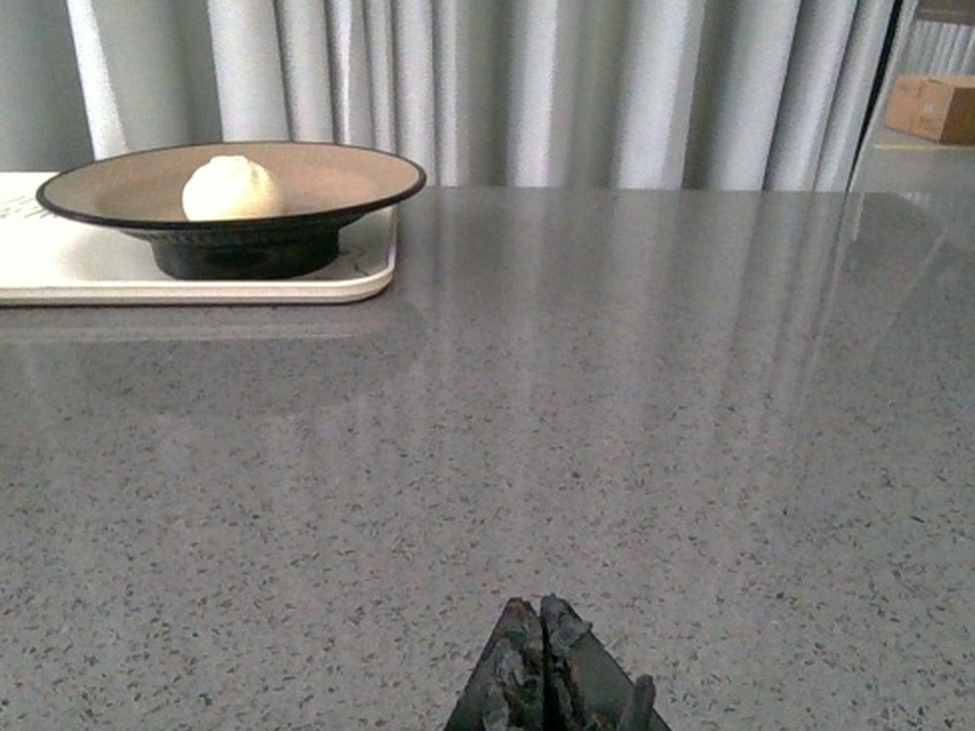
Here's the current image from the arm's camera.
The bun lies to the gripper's left.
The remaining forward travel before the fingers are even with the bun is 38.3 cm.
